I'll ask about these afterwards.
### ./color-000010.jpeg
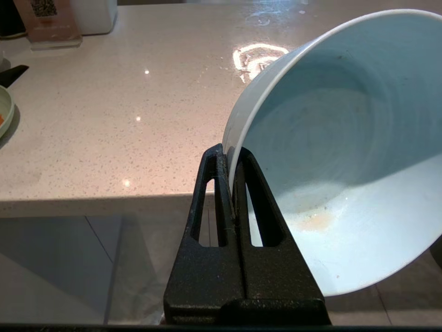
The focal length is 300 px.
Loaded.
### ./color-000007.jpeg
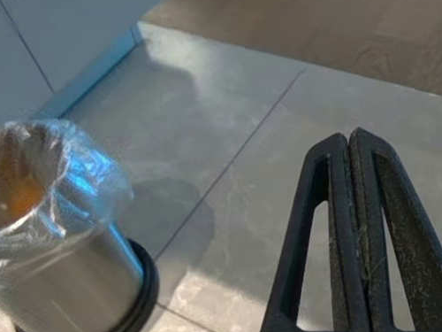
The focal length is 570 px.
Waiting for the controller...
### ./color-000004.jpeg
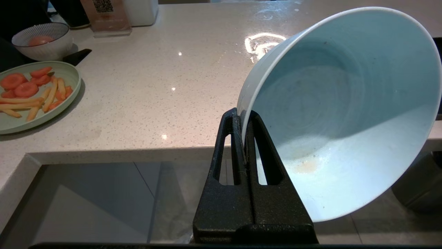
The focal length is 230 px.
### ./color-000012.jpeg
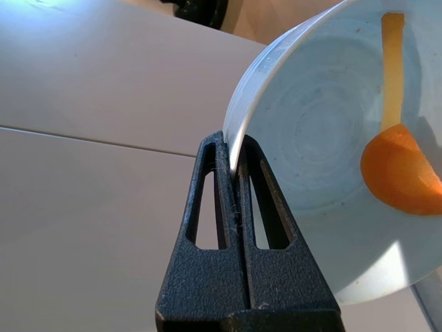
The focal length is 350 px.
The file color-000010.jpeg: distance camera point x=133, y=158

386 millimeters

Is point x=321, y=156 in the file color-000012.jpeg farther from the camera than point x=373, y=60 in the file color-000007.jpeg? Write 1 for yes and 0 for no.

0

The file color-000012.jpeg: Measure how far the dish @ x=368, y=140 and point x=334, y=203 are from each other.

38 millimeters

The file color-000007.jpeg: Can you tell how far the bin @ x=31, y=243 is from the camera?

657 millimeters

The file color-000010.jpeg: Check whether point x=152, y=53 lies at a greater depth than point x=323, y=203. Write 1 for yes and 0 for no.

1

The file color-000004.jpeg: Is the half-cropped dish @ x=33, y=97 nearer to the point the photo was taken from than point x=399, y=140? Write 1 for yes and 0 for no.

0

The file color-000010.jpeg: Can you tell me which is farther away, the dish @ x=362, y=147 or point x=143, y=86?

point x=143, y=86

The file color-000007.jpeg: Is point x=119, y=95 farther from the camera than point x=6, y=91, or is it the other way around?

point x=119, y=95

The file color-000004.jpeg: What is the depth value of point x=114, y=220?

655 millimeters

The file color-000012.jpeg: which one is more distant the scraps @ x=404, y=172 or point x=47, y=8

point x=47, y=8

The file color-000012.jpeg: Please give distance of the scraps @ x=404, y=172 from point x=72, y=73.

423 millimeters

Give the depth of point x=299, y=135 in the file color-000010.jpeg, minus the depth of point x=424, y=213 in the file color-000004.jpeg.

-881 millimeters

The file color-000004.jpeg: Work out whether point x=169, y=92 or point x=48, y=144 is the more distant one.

point x=169, y=92

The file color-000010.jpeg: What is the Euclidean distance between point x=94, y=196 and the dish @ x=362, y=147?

283 millimeters

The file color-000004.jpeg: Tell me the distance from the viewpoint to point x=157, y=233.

1040 millimeters

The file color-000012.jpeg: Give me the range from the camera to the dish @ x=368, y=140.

185 millimeters

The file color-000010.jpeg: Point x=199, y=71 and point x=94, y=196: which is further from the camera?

point x=199, y=71

